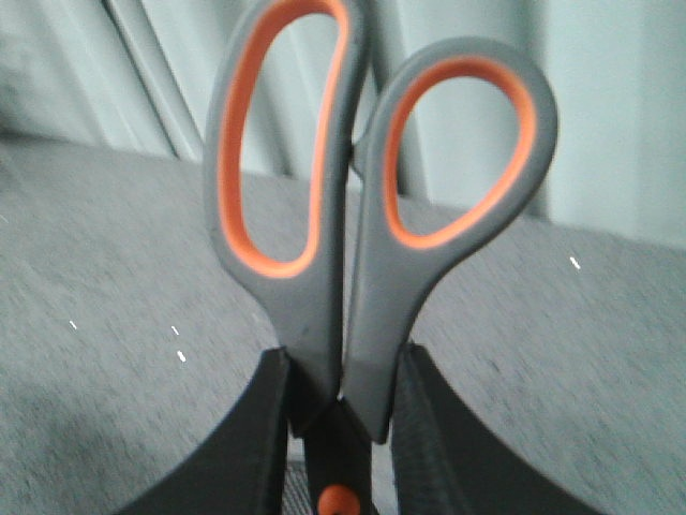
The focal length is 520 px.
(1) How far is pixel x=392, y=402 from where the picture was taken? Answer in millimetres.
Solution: Looking through the camera, pixel x=392, y=402 is about 107 millimetres away.
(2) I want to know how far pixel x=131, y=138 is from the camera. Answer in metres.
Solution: In this image, the depth of pixel x=131, y=138 is roughly 0.753 metres.
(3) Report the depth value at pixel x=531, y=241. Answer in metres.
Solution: Looking through the camera, pixel x=531, y=241 is about 0.470 metres away.
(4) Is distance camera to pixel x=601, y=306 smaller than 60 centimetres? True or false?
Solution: true
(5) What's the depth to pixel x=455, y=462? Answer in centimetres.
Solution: The depth of pixel x=455, y=462 is 7.1 centimetres.
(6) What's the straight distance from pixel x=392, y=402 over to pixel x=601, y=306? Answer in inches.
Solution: Measured in 3D, the distance from pixel x=392, y=402 to pixel x=601, y=306 is 13.5 inches.
